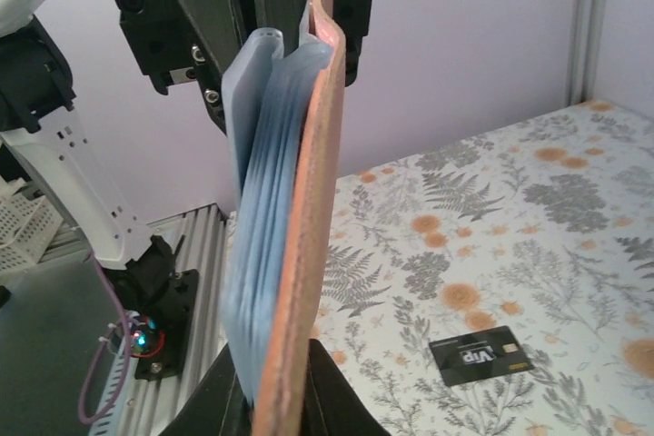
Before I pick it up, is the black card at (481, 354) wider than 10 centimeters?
no
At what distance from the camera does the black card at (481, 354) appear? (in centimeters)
40.1 centimeters
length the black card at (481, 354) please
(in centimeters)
8.4 centimeters
